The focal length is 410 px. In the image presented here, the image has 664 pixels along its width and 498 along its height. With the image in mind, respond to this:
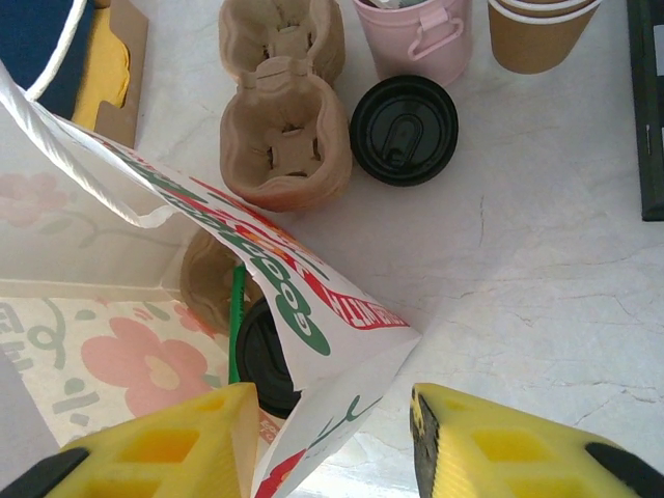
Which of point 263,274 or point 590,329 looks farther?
point 590,329

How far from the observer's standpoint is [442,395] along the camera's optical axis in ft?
0.267

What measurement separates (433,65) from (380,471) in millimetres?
345

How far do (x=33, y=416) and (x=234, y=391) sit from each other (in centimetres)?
16.2

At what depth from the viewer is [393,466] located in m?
0.339

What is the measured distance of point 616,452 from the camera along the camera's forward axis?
0.061 metres

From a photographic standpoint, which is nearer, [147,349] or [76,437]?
[76,437]

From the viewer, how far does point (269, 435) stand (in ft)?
0.936

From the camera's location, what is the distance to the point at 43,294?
25.8 cm

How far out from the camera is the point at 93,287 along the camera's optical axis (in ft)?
0.996

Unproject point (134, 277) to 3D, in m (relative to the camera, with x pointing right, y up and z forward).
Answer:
(-0.163, -0.023, 0.343)

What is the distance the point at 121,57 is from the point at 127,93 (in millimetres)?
41

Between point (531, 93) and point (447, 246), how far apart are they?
154mm

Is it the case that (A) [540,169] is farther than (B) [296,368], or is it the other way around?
(A) [540,169]

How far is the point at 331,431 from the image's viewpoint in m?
0.192

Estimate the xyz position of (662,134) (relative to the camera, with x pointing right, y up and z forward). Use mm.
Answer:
(237, 82, 286)

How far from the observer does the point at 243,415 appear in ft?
0.261

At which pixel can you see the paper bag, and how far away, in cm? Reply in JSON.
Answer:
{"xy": [342, 332], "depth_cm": 15.2}
